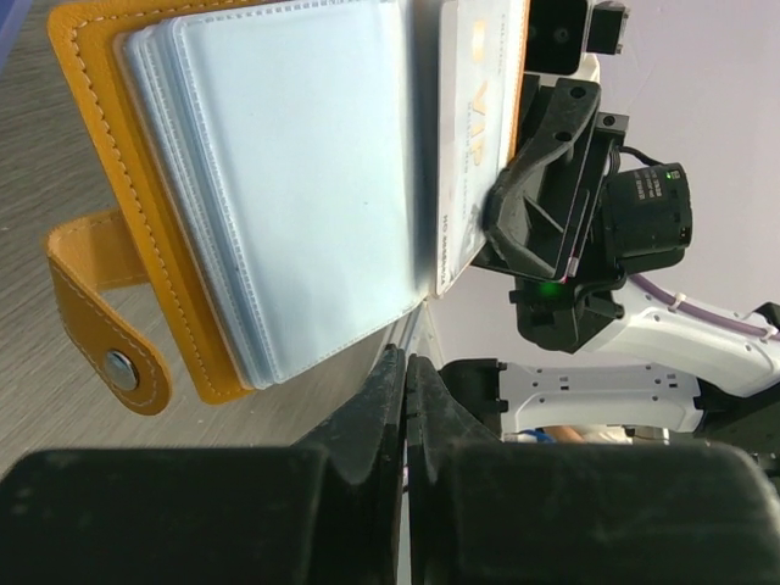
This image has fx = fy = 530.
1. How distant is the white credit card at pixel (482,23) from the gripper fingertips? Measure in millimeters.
99
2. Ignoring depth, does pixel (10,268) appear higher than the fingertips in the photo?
yes
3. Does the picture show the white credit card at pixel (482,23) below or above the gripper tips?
above
